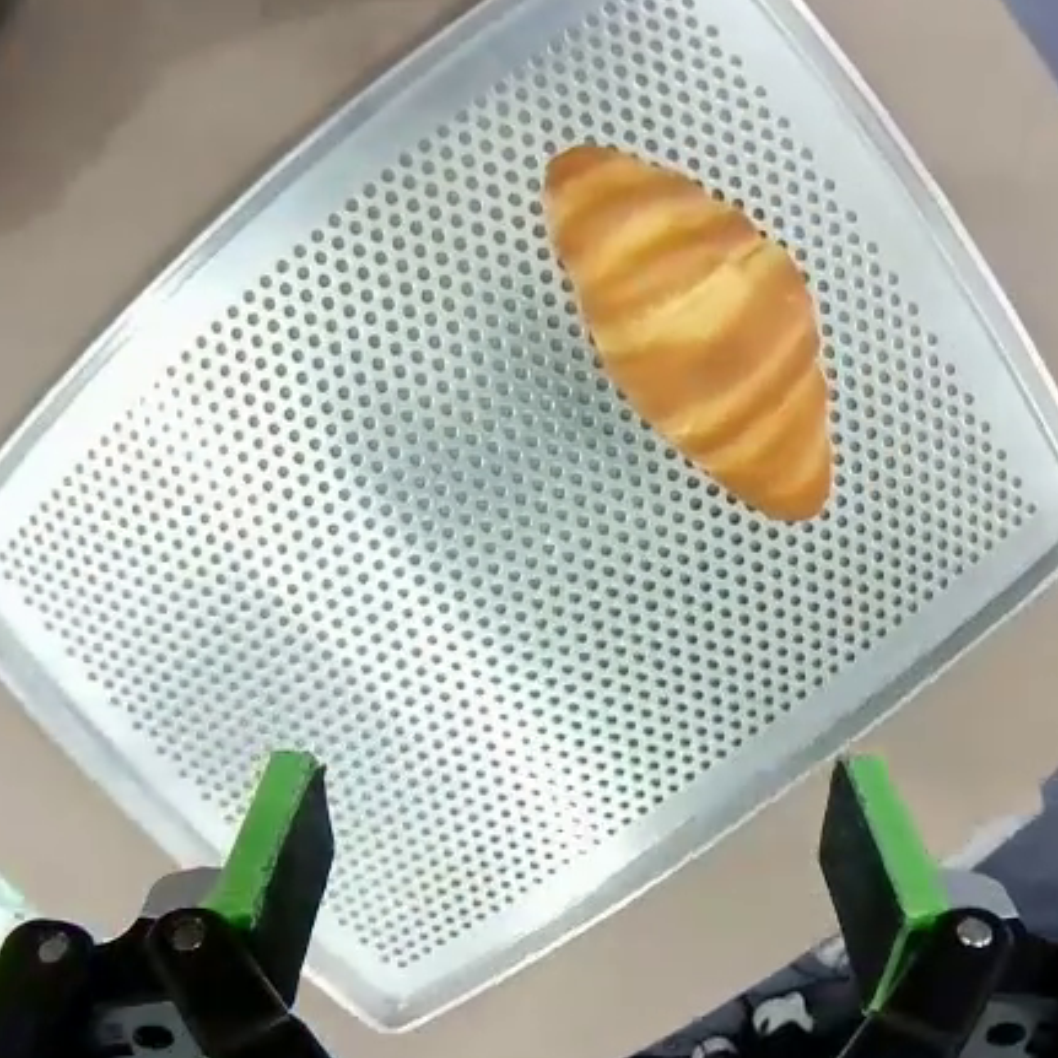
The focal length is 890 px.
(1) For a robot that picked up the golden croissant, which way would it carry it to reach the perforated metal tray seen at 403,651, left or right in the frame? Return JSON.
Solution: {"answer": "left"}
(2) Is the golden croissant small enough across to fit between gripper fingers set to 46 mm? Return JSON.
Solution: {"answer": false}
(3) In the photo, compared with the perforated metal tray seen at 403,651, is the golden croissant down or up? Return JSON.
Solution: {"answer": "up"}
